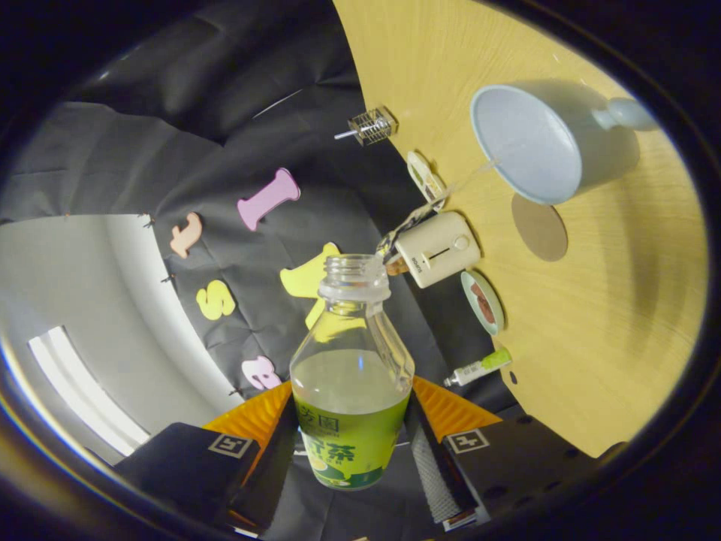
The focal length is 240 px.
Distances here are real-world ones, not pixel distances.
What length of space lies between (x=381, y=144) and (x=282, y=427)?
0.837 metres

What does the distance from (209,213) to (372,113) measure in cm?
88.0

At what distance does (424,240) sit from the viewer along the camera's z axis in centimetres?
47.0

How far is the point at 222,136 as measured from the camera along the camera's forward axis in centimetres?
76.5

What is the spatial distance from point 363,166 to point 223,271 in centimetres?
79.7

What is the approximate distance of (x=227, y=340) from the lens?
42.77 inches

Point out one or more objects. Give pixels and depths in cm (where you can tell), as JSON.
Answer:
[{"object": "pale blue cup", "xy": [534, 143]}, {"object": "white green tube", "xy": [480, 367], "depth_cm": 53.7}, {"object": "small dish", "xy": [482, 302]}, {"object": "clear plastic bottle", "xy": [351, 376]}, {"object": "round brown coaster", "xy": [538, 228], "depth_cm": 26.2}, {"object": "wooden table", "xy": [616, 338]}]

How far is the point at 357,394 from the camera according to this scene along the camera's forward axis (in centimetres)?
9.0

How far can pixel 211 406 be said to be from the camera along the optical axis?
4.985 feet

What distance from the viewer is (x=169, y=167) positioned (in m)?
0.737

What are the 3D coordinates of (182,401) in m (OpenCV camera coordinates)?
(-1.437, 1.213, 1.244)

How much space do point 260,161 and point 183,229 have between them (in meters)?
0.626

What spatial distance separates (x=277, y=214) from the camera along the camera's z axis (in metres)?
0.849

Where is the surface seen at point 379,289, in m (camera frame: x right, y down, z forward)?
(0.008, 0.009, 0.103)

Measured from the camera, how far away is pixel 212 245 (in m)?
0.972

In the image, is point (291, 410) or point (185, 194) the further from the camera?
point (185, 194)

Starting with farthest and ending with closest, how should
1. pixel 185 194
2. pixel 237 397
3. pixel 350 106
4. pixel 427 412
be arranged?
pixel 237 397
pixel 185 194
pixel 350 106
pixel 427 412

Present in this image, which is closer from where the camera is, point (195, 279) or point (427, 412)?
point (427, 412)
